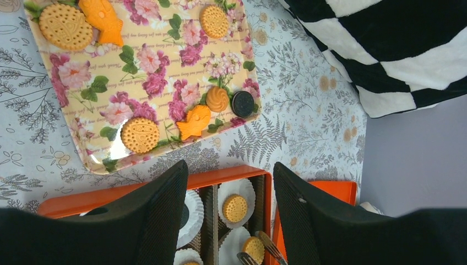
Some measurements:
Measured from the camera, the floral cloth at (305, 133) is 55.5 centimetres away.
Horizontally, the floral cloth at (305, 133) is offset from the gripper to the right.
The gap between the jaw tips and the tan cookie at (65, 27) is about 25.5 centimetres.
